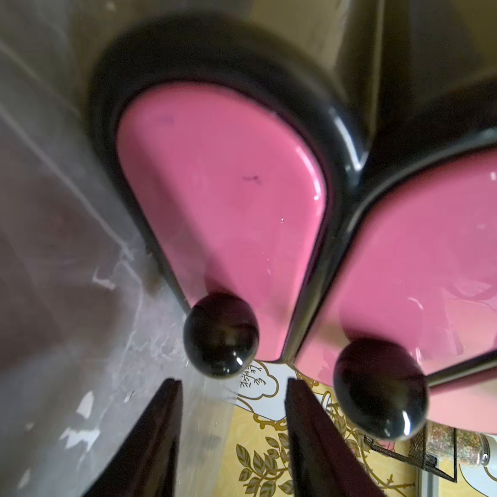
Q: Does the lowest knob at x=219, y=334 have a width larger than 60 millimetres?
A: no
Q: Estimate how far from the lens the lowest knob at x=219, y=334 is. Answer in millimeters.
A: 104
